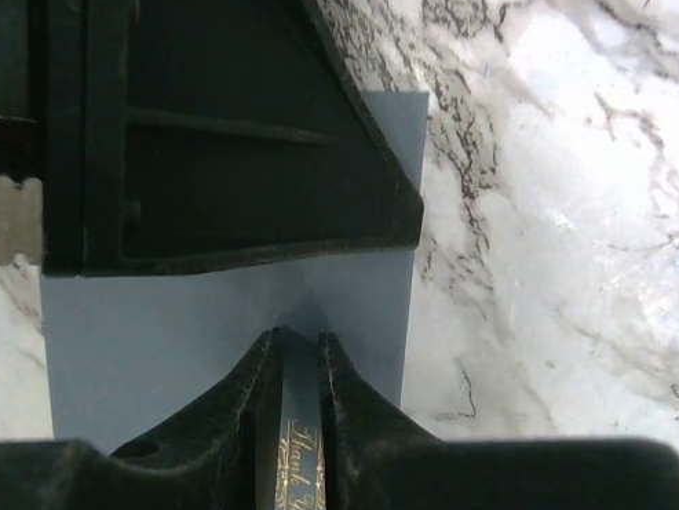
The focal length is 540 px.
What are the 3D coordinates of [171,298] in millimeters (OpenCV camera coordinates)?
(-49, 13, 156)

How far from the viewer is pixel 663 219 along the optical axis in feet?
0.44

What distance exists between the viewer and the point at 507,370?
0.479ft

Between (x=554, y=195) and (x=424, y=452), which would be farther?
(x=554, y=195)

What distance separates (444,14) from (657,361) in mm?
103

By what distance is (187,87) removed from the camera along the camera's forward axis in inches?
3.50

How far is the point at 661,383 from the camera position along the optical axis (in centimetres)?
14.1

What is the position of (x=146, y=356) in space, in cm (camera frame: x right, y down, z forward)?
(-5.9, 3.1, 16.1)

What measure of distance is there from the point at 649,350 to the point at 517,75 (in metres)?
0.08

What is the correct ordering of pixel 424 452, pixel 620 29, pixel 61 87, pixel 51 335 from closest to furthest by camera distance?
pixel 424 452, pixel 61 87, pixel 620 29, pixel 51 335

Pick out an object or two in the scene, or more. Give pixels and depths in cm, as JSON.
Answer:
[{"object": "envelope", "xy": [178, 341], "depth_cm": 15.8}]

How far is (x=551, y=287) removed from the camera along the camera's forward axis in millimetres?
140

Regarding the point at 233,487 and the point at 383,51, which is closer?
the point at 233,487

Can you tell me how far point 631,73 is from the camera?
127 mm

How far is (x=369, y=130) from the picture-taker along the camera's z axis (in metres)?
0.12

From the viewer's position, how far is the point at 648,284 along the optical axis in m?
0.14

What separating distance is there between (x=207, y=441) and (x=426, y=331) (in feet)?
0.27

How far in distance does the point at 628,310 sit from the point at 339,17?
103mm
